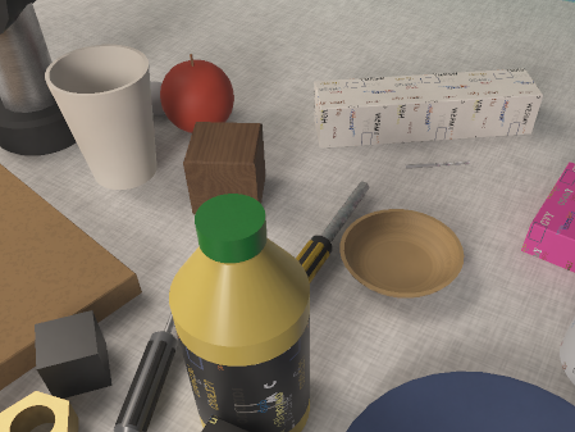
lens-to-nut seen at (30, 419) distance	34.8 cm
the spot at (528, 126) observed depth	55.5 cm
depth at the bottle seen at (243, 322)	26.3 cm
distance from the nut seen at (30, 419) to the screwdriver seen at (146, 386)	7.0 cm
